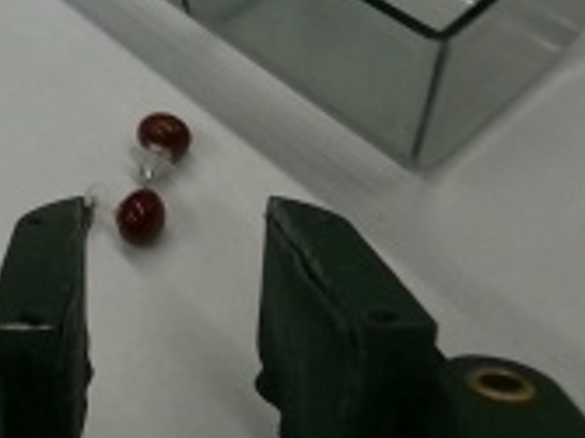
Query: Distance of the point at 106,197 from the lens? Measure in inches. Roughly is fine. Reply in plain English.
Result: The estimated depth of the point at 106,197 from the camera is 6 in.
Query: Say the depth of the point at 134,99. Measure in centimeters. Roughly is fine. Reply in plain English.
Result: From the lens, the point at 134,99 is about 17 cm away.
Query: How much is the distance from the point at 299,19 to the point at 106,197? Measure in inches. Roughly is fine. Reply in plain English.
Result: The point at 299,19 and the point at 106,197 are 2 in apart.
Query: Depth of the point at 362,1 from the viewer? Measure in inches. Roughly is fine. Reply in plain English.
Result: The z-distance from the camera to the point at 362,1 is 5 in.
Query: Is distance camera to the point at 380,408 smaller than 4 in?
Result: Yep
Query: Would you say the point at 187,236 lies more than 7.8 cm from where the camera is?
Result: Yep
